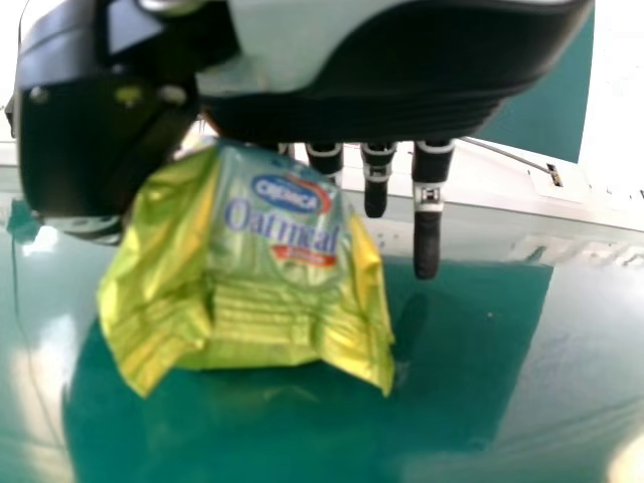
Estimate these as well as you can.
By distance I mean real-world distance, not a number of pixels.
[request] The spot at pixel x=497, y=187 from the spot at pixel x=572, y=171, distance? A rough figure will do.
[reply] Roughly 8 inches in a straight line.
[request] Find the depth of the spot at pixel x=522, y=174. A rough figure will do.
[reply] The camera is 21 inches from the spot at pixel x=522, y=174.
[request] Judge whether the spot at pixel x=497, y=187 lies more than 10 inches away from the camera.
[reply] Yes
